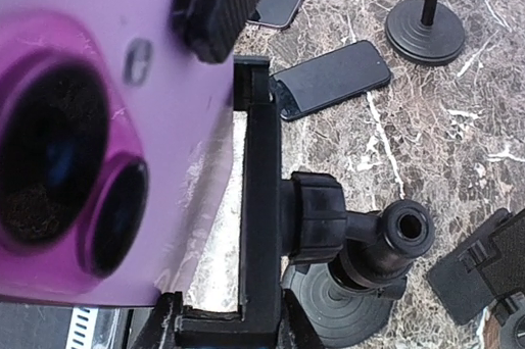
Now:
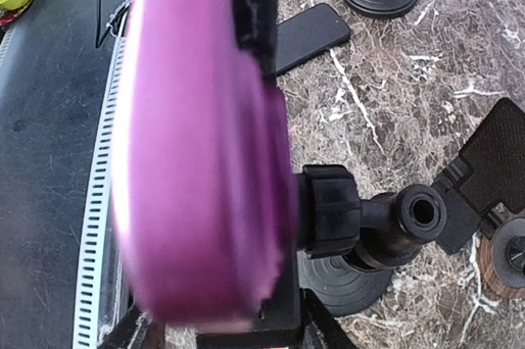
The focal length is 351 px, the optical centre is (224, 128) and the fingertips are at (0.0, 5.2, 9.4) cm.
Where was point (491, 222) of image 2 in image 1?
[507, 308]
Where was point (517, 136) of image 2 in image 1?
out of view
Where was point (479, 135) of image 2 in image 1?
[514, 223]
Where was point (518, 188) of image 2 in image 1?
out of view
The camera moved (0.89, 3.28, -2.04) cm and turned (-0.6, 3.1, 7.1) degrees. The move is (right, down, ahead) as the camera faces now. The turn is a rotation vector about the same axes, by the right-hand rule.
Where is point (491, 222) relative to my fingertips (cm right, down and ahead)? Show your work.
In image 1: (507, 308)
Lens distortion: too large to triangulate
Depth ≈ 21.2 cm
Right of the camera ≈ 20.9 cm
Down from the camera ≈ 7.4 cm
From the fingertips = (right, down, depth) - fingertips = (20.9, 7.4, 21.2) - (0.0, 5.2, 9.4) = (20.9, 2.2, 11.8) cm
Between the fingers? no
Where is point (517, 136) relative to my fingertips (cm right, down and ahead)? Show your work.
In image 1: out of view, so can't triangulate
Depth ≈ 17.2 cm
Right of the camera ≈ 19.0 cm
Down from the camera ≈ 0.5 cm
From the fingertips = (right, down, depth) - fingertips = (19.0, 0.5, 17.2) - (0.0, 5.2, 9.4) = (19.0, -4.7, 7.8) cm
Between the fingers? no
